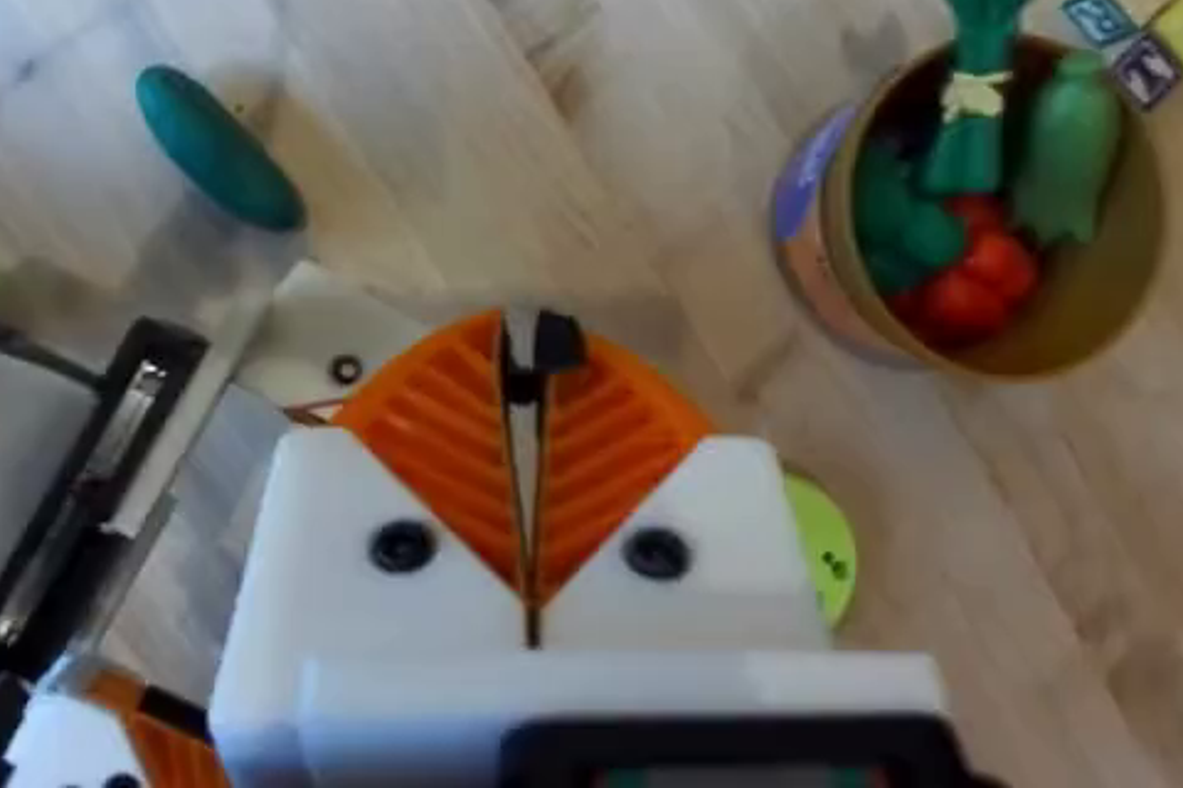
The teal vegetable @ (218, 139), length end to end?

Approximately 9.4 centimeters

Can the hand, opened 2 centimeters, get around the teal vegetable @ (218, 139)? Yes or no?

No

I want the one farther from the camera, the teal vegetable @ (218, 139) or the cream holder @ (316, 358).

The teal vegetable

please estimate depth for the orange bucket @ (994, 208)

Approximately 40.5 centimeters

